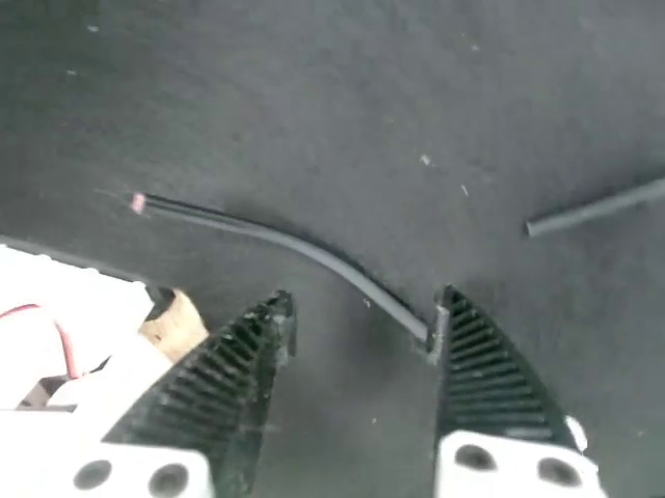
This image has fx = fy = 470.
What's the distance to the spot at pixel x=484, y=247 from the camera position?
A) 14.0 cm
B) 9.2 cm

A

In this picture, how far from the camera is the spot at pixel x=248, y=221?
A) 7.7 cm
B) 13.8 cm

B

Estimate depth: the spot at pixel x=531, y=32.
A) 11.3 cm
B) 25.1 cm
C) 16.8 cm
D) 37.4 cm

A

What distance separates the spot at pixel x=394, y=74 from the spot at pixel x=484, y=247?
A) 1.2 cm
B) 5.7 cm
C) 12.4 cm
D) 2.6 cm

B

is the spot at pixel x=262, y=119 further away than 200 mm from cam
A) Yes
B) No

B

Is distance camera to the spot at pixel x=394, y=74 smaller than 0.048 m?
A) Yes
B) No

B

